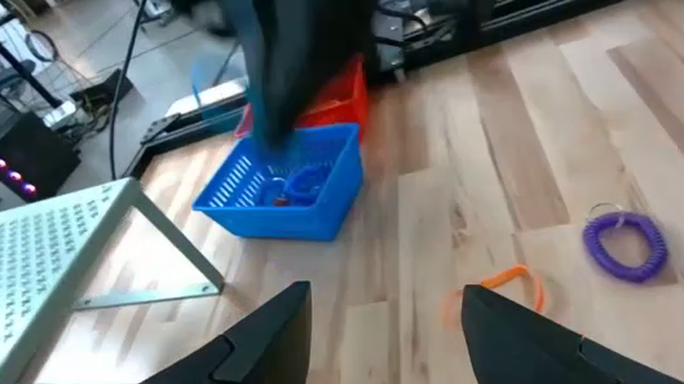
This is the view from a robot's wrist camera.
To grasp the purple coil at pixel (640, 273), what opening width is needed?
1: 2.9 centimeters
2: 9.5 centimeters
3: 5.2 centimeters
3
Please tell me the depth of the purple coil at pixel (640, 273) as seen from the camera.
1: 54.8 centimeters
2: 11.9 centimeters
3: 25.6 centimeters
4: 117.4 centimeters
3
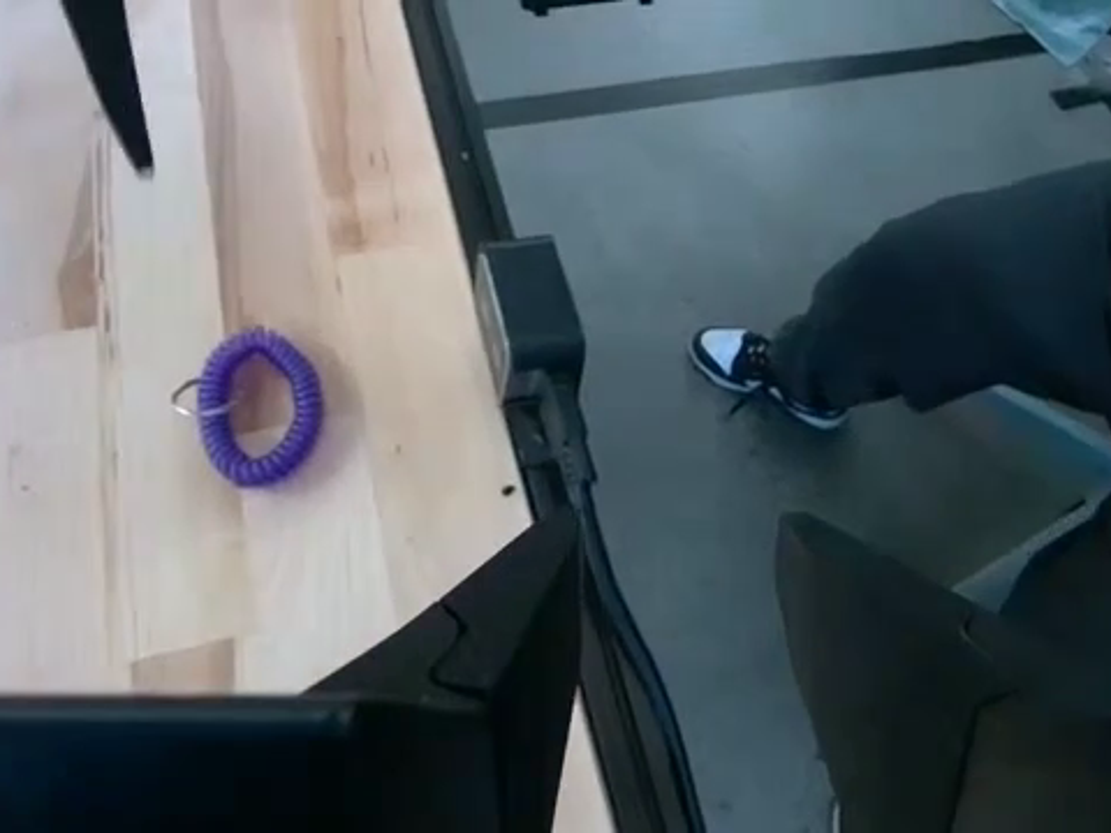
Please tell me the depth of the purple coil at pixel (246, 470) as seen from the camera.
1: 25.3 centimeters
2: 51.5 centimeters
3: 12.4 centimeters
1
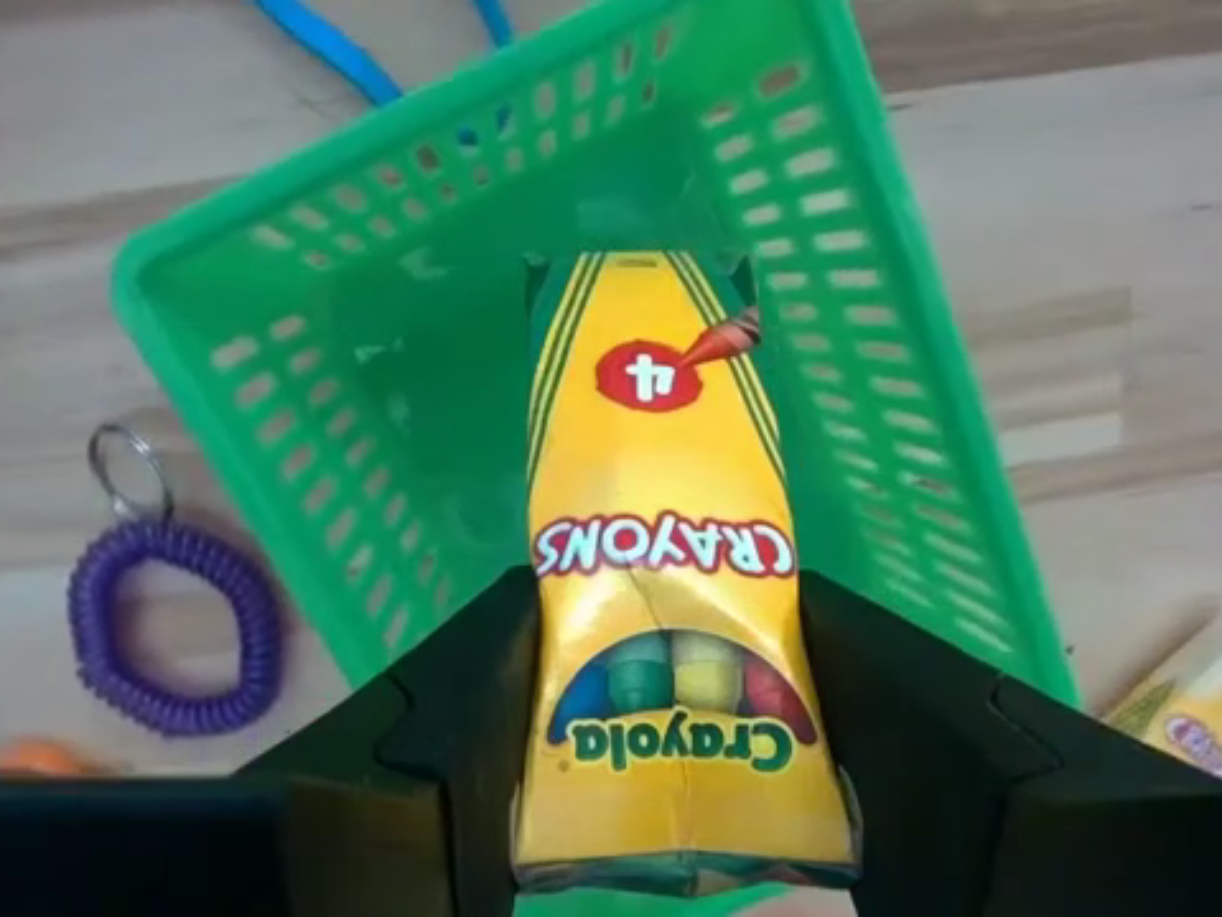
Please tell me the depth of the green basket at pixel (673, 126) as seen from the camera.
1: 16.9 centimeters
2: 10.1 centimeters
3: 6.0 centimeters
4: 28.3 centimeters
1
